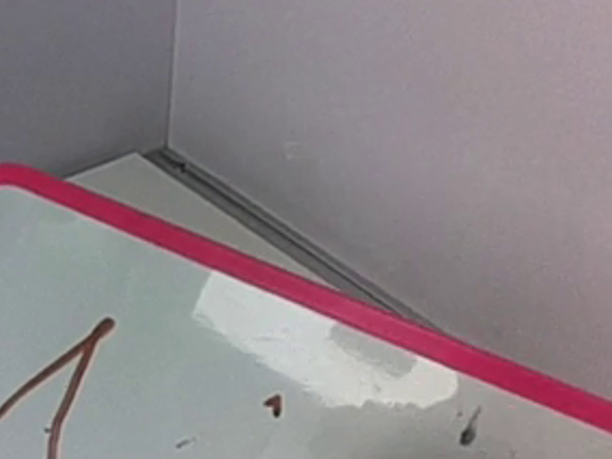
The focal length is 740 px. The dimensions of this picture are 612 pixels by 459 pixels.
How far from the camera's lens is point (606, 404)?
0.141m

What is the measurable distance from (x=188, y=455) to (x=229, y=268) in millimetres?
44

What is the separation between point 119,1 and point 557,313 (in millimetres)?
445

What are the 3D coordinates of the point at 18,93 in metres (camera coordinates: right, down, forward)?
(-0.240, -0.116, 0.585)

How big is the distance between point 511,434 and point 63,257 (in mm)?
111

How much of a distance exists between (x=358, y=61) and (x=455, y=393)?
0.441 meters

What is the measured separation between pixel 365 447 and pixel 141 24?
22.70 inches

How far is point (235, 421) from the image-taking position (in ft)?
0.523

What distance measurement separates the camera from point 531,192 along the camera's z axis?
501 millimetres

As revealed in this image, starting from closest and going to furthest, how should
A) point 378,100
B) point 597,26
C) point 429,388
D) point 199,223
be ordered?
point 429,388 < point 597,26 < point 378,100 < point 199,223

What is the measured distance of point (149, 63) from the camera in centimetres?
68.6

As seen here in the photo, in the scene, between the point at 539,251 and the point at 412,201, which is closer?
the point at 539,251

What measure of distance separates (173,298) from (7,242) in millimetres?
48

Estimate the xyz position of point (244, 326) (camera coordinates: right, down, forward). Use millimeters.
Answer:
(-13, 21, 161)

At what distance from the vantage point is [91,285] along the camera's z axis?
0.559ft

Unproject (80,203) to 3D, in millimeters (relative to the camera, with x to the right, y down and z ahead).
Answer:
(-54, -6, 173)

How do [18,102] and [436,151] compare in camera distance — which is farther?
[18,102]

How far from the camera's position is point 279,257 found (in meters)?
0.621

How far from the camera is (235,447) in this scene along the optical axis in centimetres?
15.9

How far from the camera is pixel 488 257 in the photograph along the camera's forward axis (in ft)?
1.788

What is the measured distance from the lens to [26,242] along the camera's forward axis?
0.175m

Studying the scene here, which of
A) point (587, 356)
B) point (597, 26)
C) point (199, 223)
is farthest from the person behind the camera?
point (199, 223)

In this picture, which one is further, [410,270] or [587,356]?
[410,270]
